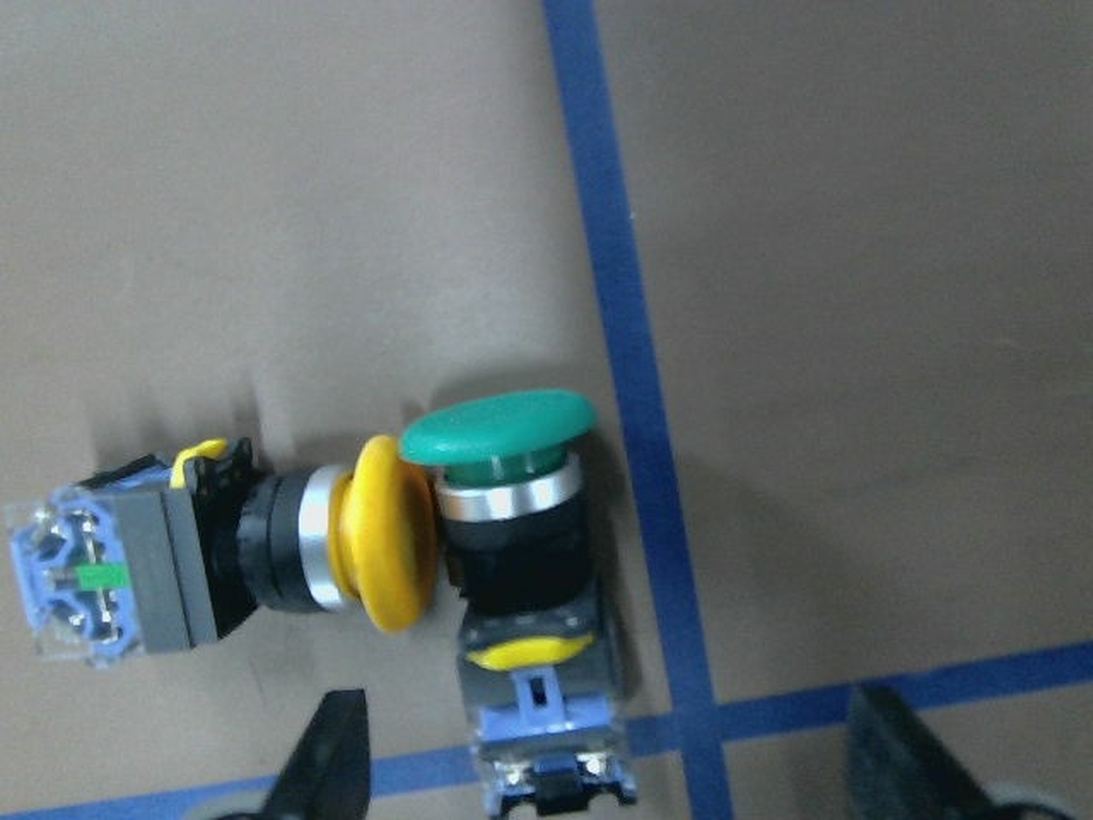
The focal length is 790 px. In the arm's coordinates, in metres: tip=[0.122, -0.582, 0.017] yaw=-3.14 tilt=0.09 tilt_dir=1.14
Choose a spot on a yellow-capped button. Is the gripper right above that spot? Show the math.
Yellow-capped button: pixel (258, 547)
Going straight down, the gripper lands at: (612, 697)
Error right in the image ≈ -0.068 m
Error up in the image ≈ 0.033 m
Image right, in the arm's axes = (cos(yaw), sin(yaw)) = (cos(-3.14), sin(-3.14)) = (-1.000, -0.002)
Image up, in the arm's axes = (-sin(yaw), cos(yaw)) = (0.002, -1.000)
Move = error right * image right + error up * image up = -0.068 * (-1.000, -0.002) + 0.033 * (0.002, -1.000) = (0.068, -0.033) m
Goal = tip + move = (0.122, -0.582) + (0.068, -0.033) = (0.190, -0.615) m
Distance to move = sqrt(0.068^2 + (-0.033)^2) = 0.076 m
Lined up (within 0.02 m)? 0.076 >= 0.02, so no
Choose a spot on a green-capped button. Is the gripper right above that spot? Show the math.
Green-capped button: pixel (513, 511)
Going straight down, the gripper lands at: (612, 697)
Error right in the image ≈ -0.018 m
Error up in the image ≈ 0.041 m
Image right, in the arm's axes = (cos(yaw), sin(yaw)) = (cos(-3.14), sin(-3.14)) = (-1.000, -0.002)
Image up, in the arm's axes = (-sin(yaw), cos(yaw)) = (0.002, -1.000)
Move = error right * image right + error up * image up = -0.018 * (-1.000, -0.002) + 0.041 * (0.002, -1.000) = (0.018, -0.041) m
Goal = tip + move = (0.122, -0.582) + (0.018, -0.041) = (0.140, -0.623) m
Distance to move = sqrt(0.018^2 + (-0.041)^2) = 0.045 m
Lined up (within 0.02 m)? 0.045 >= 0.02, so no
